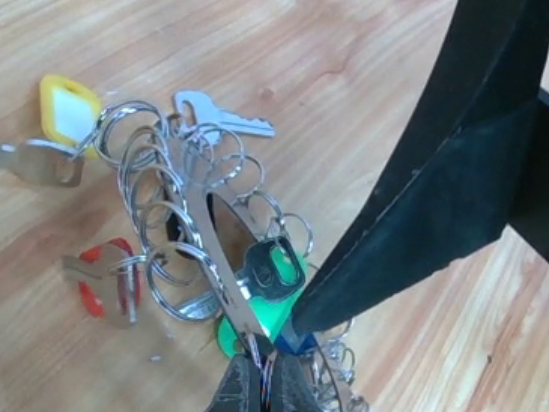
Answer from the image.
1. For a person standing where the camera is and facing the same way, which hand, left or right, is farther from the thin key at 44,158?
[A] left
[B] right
[B] right
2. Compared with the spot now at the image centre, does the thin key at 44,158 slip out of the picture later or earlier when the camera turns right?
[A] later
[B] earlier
[B] earlier
